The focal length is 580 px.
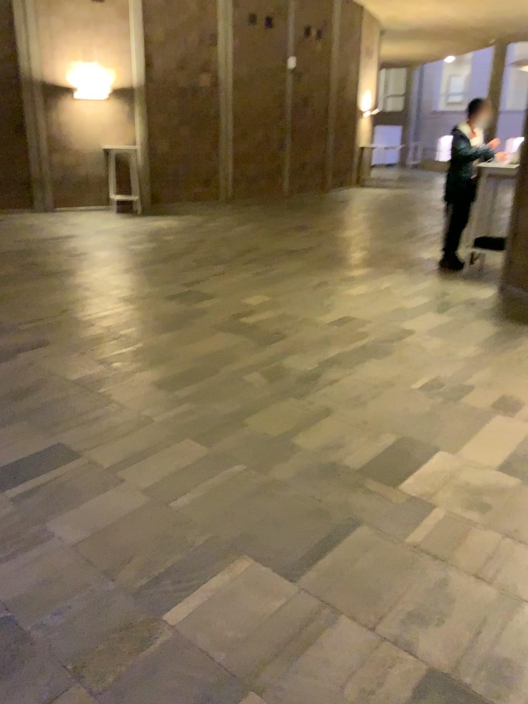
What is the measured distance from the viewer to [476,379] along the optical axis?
3668 mm

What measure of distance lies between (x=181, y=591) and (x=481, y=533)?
1163mm

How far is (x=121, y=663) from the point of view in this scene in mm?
1677

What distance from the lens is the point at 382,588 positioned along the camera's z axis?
198cm

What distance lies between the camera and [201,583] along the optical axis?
199cm

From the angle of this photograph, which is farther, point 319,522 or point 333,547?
point 319,522

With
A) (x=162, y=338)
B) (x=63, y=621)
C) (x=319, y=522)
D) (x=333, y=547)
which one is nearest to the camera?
(x=63, y=621)

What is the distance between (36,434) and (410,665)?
2034 mm

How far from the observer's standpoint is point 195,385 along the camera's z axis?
11.5ft

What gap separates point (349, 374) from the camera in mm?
3705

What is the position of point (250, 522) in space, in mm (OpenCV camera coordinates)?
(-50, 704, 2309)

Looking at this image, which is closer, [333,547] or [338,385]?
[333,547]

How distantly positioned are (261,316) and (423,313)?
4.56ft

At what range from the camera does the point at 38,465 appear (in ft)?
8.70

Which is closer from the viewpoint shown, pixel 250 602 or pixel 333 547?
pixel 250 602

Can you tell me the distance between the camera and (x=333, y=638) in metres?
1.77

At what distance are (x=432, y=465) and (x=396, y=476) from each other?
8.3 inches

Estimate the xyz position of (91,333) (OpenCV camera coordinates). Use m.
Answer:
(-1.28, -0.09, 4.35)

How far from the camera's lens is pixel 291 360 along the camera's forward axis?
3.91 meters

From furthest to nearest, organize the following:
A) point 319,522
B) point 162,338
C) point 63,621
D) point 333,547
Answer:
point 162,338 → point 319,522 → point 333,547 → point 63,621

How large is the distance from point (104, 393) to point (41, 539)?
4.23 feet

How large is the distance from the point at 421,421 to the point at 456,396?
0.43 metres

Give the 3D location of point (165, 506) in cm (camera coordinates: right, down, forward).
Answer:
(-40, 66, 239)
